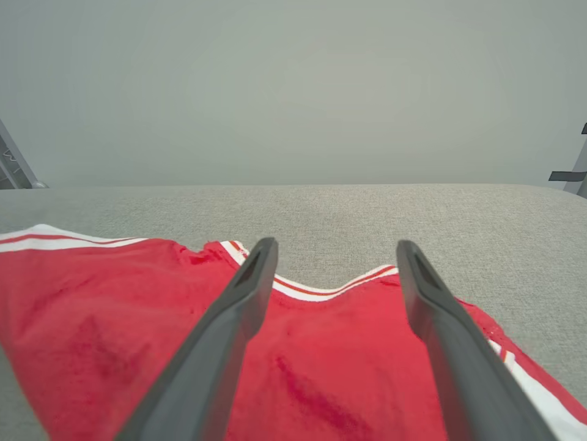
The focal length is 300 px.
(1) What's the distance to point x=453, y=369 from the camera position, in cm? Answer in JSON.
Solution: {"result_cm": 6.1}
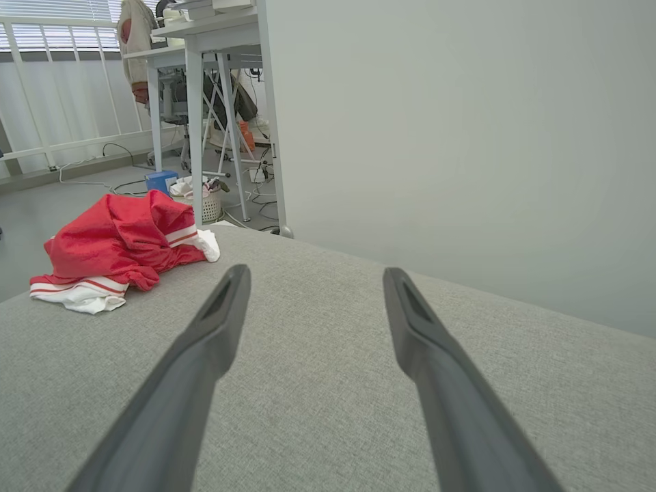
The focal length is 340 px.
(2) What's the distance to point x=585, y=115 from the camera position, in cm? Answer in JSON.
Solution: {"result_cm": 43.5}
